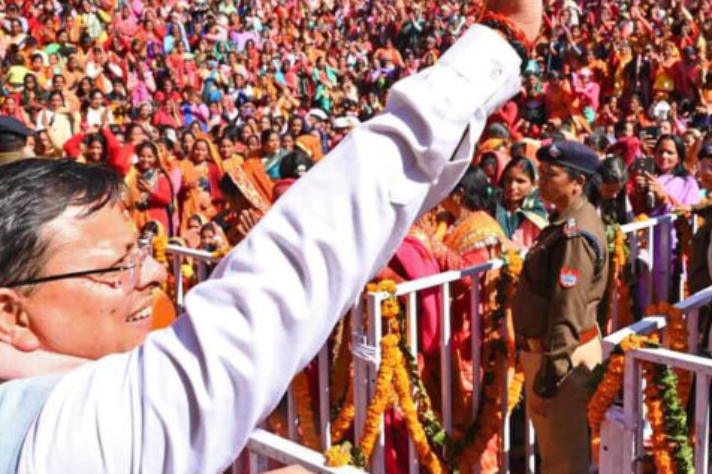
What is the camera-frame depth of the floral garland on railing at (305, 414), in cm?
366.2
